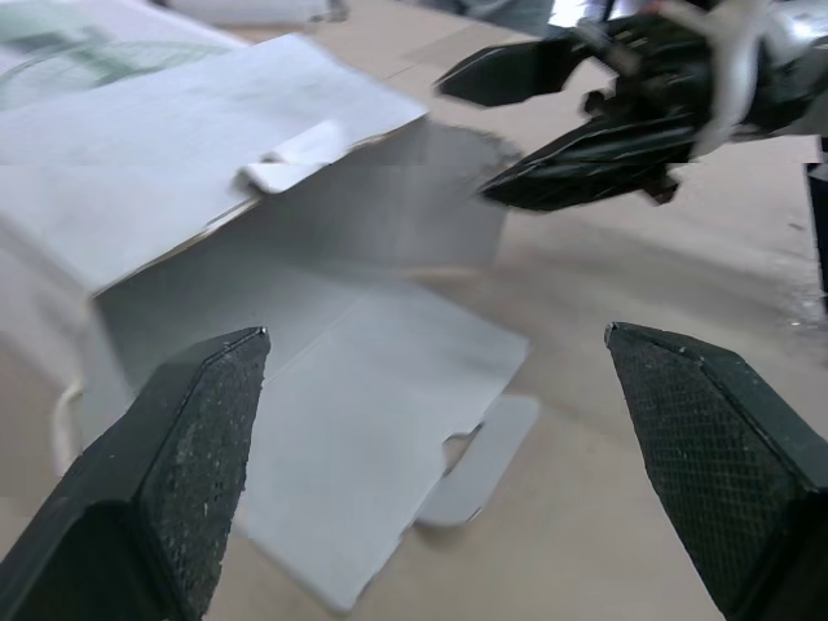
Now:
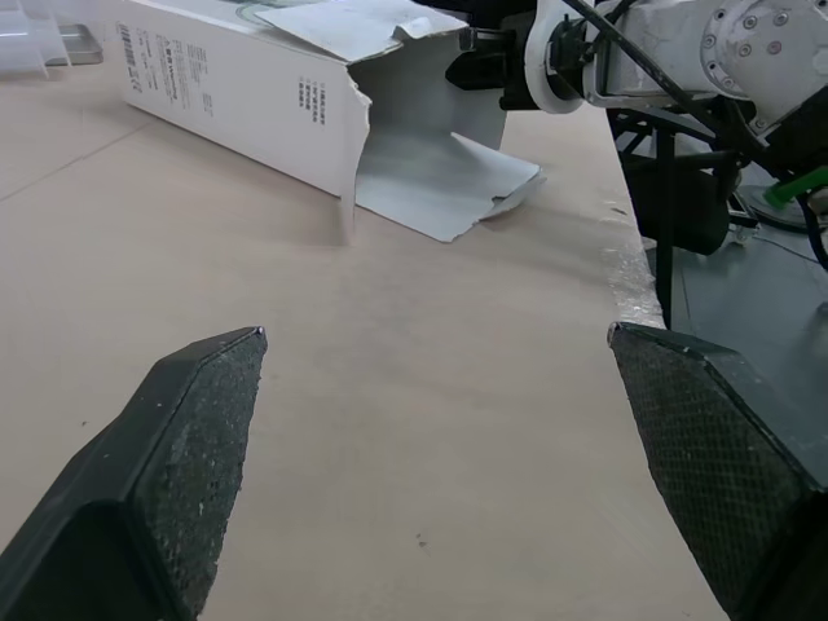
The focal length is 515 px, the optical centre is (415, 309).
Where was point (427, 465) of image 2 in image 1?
[609, 393]
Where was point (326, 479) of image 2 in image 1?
[532, 382]
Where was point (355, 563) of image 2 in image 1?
[551, 441]
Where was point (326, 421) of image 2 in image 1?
[532, 342]
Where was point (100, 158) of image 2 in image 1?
hidden
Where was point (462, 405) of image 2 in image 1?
hidden
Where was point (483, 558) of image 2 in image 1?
hidden
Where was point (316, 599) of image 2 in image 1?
[524, 454]
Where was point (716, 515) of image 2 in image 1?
on the gripper
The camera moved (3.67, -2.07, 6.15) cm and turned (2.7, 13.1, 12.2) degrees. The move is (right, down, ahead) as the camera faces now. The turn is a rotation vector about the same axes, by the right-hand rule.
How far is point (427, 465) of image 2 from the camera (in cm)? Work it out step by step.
Same point in image 1: (609, 393)
Lens distortion: small
Without the rotation = (609, 393) rotated by (-2.7, -13.1, -12.2) degrees = (500, 384)
Disparity in y = 384 - 465 = -81 px
Pixels from centre = 384 - 309 = 75 px
Depth = (focal length · move down - pixels from centre · move ahead) / disparity = (515 · (-2.07) - 75 · 6.15) / (-81) = (-1066.05 - 461.25) / (-81) = -1527.3 / (-81) = 18.9 cm
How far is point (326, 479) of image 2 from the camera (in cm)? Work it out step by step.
Same point in image 1: (532, 382)
Lens distortion: small
Without the rotation = (532, 382) rotated by (-2.7, -13.1, -12.2) degrees = (428, 391)
Disparity in x = 428 - 326 = 102 px
Pixels from centre = 428 - 415 = 13 px
Depth = (focal length · move right - pixels from centre · move ahead) / disparity = (515 · 3.67 - 13 · 6.15) / 102 = (1890.05 - 79.95) / 102 = 1810.1 / 102 = 17.7 cm
